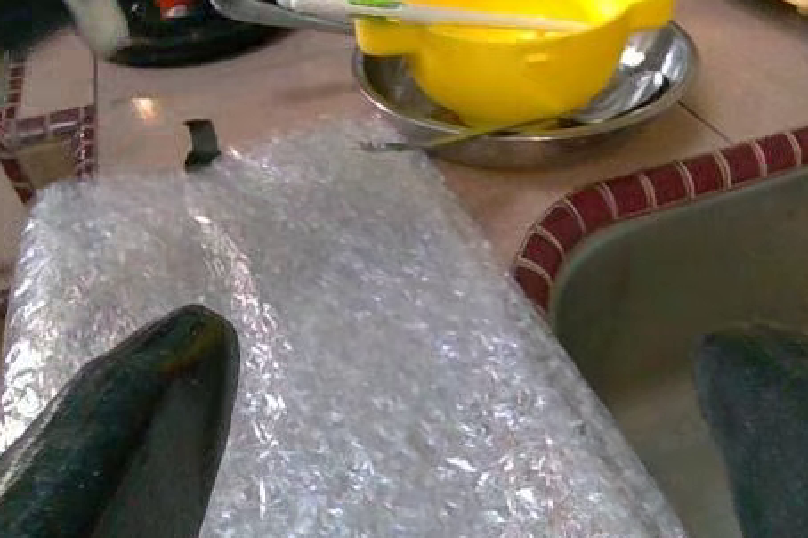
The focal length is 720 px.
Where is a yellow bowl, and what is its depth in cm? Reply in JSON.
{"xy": [495, 75], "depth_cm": 30.3}
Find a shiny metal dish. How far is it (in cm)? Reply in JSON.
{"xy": [664, 52], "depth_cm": 34.0}
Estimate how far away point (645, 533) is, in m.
0.17
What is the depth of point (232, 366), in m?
0.10
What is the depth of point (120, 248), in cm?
28.8
